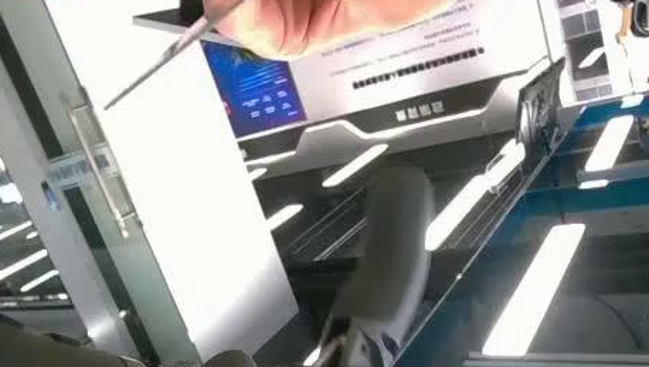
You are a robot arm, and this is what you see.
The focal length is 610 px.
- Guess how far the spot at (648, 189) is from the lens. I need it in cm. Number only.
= 386.7
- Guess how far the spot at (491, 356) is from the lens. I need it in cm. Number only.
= 247.9
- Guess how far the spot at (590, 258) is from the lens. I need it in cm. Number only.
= 341.0
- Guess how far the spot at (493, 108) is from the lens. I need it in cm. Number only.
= 626.6
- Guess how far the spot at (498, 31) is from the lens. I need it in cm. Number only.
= 625.4
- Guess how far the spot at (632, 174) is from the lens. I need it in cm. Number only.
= 390.2
